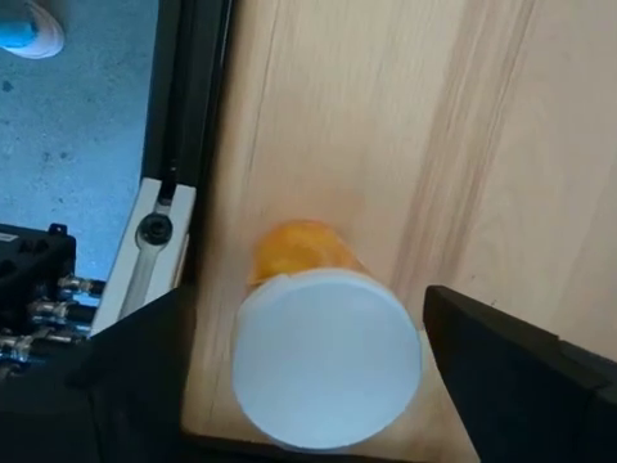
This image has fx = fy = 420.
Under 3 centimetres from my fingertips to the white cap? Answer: Yes
